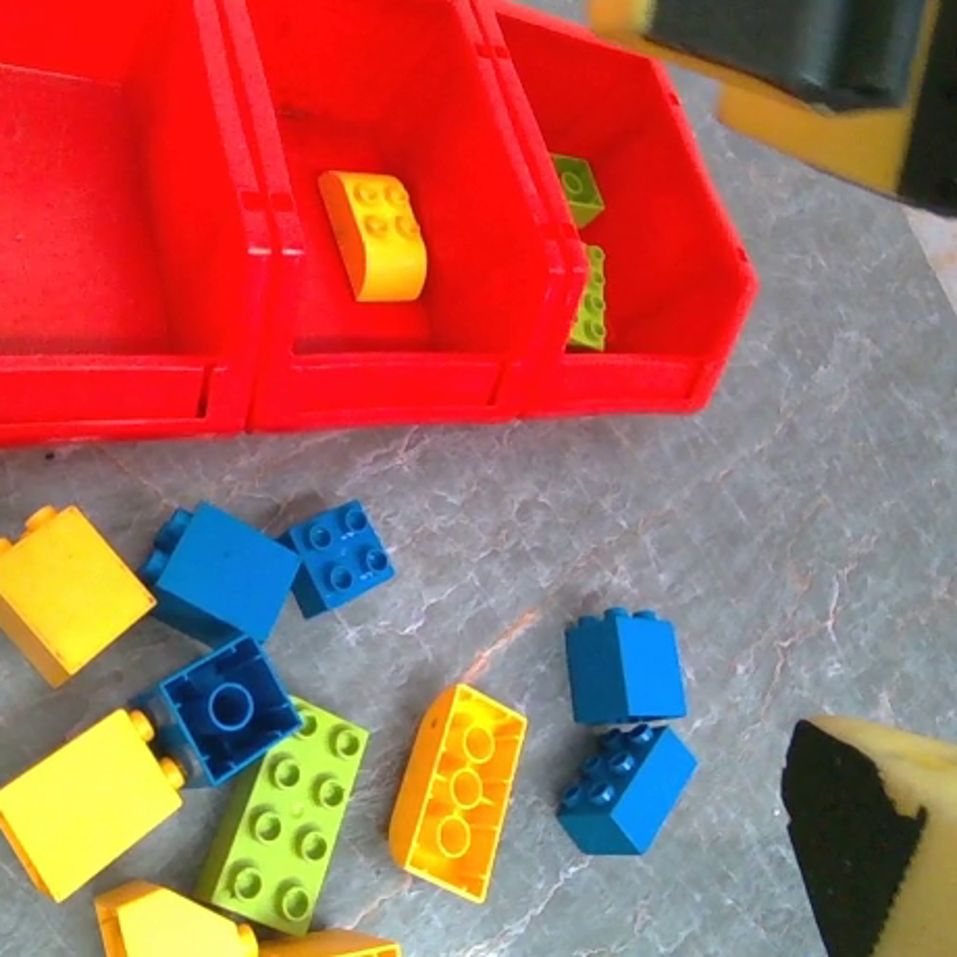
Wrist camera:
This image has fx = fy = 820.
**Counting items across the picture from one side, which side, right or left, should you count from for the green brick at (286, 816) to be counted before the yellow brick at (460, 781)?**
Left.

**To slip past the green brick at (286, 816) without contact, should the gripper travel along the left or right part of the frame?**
Right.

